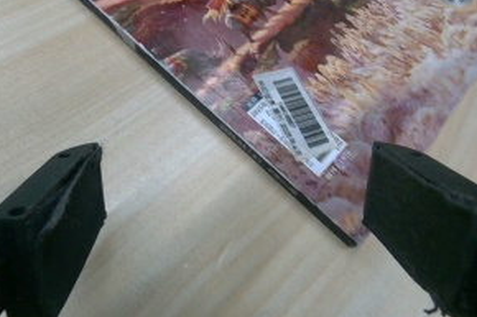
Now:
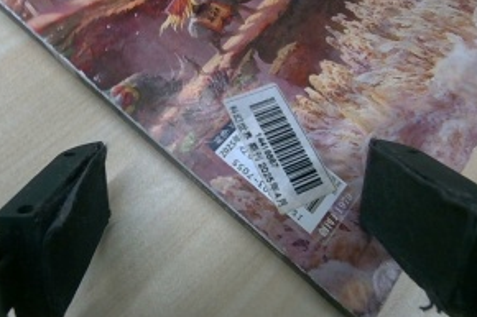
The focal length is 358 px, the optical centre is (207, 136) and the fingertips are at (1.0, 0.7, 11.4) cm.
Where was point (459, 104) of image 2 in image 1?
[430, 96]
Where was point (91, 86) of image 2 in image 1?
[148, 56]
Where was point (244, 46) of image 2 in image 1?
[268, 39]
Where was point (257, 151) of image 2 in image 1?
[279, 115]
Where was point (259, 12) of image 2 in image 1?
[279, 14]
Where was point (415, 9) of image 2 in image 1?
[398, 25]
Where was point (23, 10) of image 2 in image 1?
out of view
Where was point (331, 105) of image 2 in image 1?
[334, 88]
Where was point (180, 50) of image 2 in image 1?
[219, 36]
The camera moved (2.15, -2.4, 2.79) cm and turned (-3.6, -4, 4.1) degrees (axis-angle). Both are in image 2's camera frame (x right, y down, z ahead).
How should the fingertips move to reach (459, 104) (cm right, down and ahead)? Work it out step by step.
Same point in image 1: (430, 96)
Lens distortion: small
With the camera's turn undone = (430, 96) rotated by (3.6, 4, -4.1) degrees = (464, 53)
Parallax in y = 53 - 104 = -51 px
Pixels from centre = 53 - 136 = -83 px
Depth = (focal length * move down - pixels from centre * move ahead) / parallax = (358 * (-2.4) - (-83) * 2.79) / (-51) = (-859.2 - (-231.57)) / (-51) = -627.63 / (-51) = 12.3 cm
Right of the camera = (x - centre x) * depth / focal length = (459 - 207) * 12.3 / 358 = 8.7 cm
Down from the camera = (y - centre y) * depth / focal length = (104 - 136) * 12.3 / 358 = -1.1 cm
Offset = (right, down, depth) - fingertips = (8.7, -1.1, 12.3) - (1.0, 0.7, 11.4) = (7.7, -1.8, 0.9) cm
Between the fingers? no
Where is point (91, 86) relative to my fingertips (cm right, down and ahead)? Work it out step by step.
Same point in image 1: (148, 56)
Lens distortion: small
With the camera's turn undone = (148, 56) rotated by (3.6, 4, -4.1) degrees = (166, 37)
Parallax in x = 166 - 91 = 75 px
Pixels from centre = 166 - 207 = -41 px
Depth = (focal length * move right - pixels from centre * move ahead) / parallax = (358 * 2.15 - (-41) * 2.79) / 75 = (769.7 - (-114.39)) / 75 = 884.09 / 75 = 11.8 cm
Right of the camera = (x - centre x) * depth / focal length = (91 - 207) * 11.8 / 358 = -3.8 cm
Down from the camera = (y - centre y) * depth / focal length = (86 - 136) * 11.8 / 358 = -1.6 cm
Offset = (right, down, depth) - fingertips = (-3.8, -1.6, 11.8) - (1.0, 0.7, 11.4) = (-4.8, -2.3, 0.4) cm
Between the fingers? no
